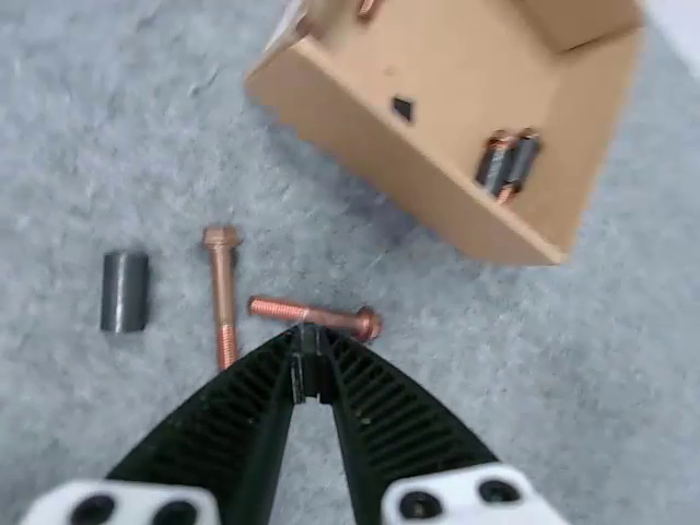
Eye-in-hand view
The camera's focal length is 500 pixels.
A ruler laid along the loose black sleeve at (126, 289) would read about 3.4 centimeters.
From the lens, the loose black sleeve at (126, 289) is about 20.7 centimeters away.
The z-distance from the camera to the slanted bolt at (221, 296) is 22.8 centimeters.
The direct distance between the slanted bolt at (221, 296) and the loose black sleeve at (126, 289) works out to 4.1 centimeters.
